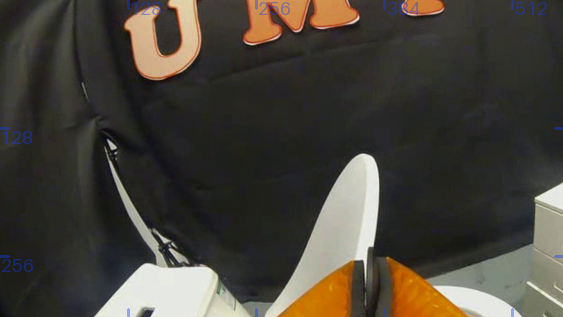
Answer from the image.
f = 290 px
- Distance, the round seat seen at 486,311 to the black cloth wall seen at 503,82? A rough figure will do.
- 40 inches
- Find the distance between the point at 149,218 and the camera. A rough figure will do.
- 53 inches
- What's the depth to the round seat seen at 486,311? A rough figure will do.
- 15 inches
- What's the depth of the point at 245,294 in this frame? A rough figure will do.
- 57 inches
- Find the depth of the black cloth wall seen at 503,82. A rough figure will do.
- 35 inches
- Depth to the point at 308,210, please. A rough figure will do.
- 46 inches
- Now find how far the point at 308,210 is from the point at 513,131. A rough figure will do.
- 38 inches
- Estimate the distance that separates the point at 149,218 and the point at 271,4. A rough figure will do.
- 48 inches
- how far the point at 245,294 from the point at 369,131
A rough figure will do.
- 47 inches
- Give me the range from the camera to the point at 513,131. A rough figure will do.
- 37 inches
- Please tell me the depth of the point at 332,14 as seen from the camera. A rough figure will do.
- 37 inches
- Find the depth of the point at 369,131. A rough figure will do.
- 41 inches
